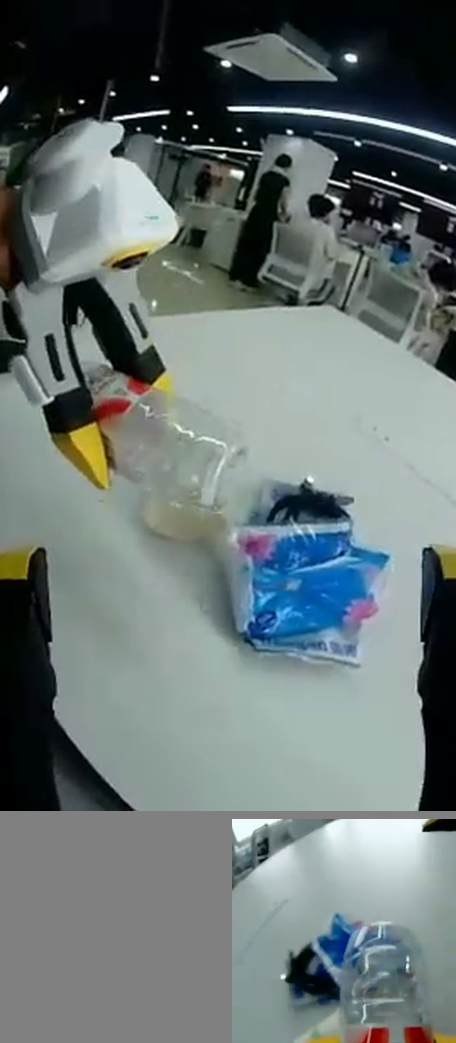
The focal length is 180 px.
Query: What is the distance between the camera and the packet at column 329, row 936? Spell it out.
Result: Twenty-nine centimetres.
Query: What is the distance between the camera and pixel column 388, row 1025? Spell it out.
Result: Seven centimetres.
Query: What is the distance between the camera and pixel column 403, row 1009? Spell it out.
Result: Seven centimetres.
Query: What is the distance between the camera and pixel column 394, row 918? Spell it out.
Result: Thirty-six centimetres.
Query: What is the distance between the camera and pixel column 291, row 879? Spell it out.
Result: Sixty-four centimetres.
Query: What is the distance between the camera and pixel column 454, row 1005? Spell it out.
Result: Twenty centimetres.
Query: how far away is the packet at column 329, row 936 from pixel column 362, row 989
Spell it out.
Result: Twenty-one centimetres.
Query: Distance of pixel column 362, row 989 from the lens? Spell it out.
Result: Nine centimetres.
